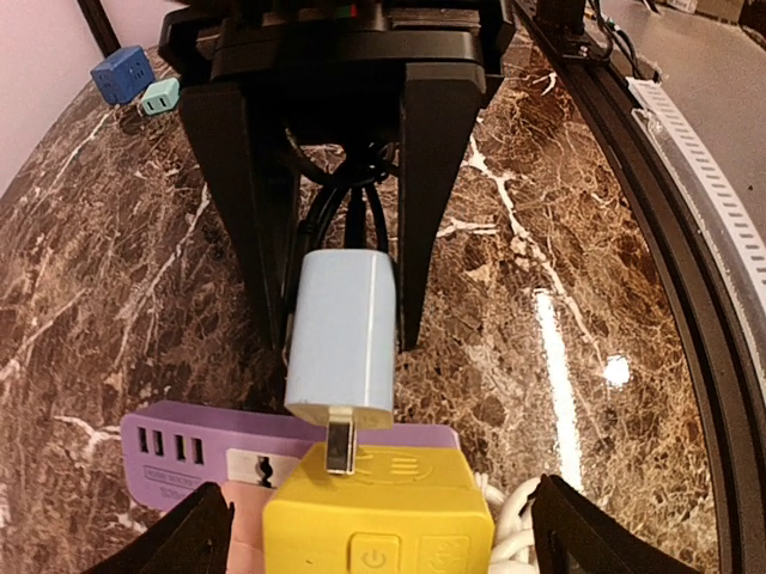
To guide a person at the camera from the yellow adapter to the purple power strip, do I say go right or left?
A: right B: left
B
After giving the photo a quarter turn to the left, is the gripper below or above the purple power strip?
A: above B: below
A
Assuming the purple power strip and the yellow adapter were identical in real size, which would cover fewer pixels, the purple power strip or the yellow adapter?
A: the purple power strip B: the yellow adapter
A
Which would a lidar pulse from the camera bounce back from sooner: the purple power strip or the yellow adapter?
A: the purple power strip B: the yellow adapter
B
